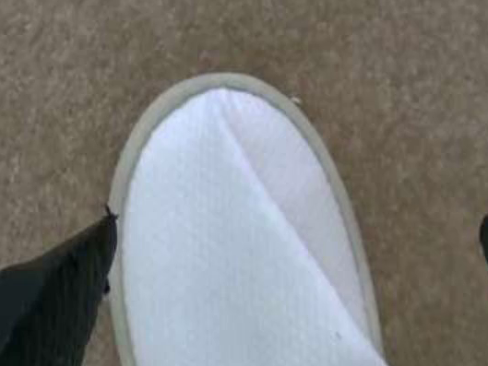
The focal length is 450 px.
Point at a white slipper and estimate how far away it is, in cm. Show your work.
Location: (237, 223)
Edges: (118, 346), (370, 282)
Apparent span = sqrt((370 - 118)**2 + (346 - 282)**2) = 260 px
Physical span ~ 12.2 cm
Depth = focal length * physical span / apparent span = 450 * 12.2 / 260 = 21.1 cm
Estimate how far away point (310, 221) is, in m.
0.222
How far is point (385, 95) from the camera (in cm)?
24.0
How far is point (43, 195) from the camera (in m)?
0.211
